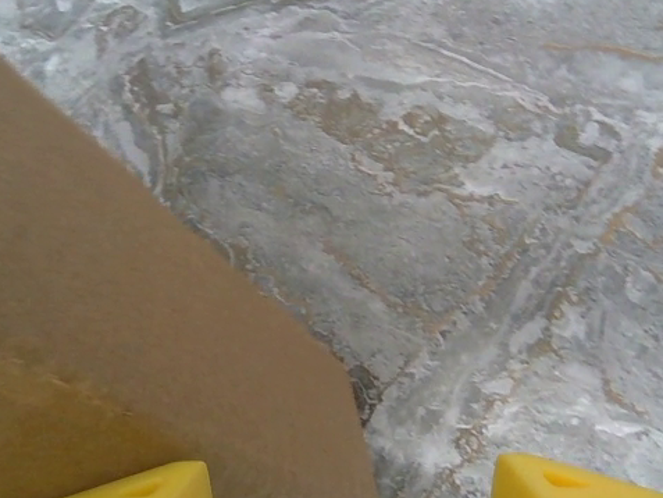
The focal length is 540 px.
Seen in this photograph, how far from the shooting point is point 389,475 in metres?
0.208

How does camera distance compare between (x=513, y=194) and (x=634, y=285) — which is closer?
(x=634, y=285)

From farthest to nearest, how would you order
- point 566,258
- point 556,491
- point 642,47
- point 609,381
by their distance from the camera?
point 642,47 > point 566,258 > point 609,381 > point 556,491

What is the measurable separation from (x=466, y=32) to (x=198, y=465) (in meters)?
0.254

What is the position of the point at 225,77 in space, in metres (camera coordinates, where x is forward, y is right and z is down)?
(0.347, -0.066, -0.107)

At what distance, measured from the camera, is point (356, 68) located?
0.300 m

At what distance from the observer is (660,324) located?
0.187 m

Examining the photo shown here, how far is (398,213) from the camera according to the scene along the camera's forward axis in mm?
253

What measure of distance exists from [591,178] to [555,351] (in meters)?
0.073

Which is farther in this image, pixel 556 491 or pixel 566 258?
pixel 566 258

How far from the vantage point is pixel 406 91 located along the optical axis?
278mm

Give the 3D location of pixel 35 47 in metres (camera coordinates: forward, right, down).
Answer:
(0.476, -0.253, -0.171)

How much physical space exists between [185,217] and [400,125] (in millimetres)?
132

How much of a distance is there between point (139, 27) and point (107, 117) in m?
0.079

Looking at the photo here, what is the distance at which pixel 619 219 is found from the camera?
20.7 centimetres

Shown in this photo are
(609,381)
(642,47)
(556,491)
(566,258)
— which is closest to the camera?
(556,491)

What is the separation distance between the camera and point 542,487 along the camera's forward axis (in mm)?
74

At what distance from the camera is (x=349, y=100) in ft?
0.962

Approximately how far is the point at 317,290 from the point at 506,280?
3.41 inches

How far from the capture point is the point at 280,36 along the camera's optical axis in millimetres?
338

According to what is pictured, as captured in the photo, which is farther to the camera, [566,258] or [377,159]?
[377,159]

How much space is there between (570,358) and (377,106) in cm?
15.7

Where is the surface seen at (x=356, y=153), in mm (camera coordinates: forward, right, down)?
(277, 13, -48)
